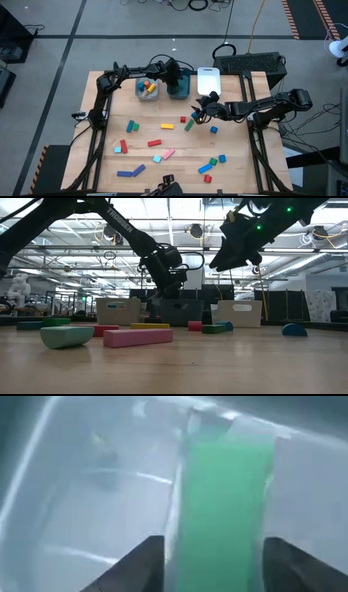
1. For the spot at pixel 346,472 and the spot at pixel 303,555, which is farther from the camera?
I think the spot at pixel 346,472.
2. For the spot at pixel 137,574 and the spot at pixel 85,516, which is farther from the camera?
I think the spot at pixel 85,516.
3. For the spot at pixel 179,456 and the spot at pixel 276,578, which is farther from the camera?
I think the spot at pixel 179,456.
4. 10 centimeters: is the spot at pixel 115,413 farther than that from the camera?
yes
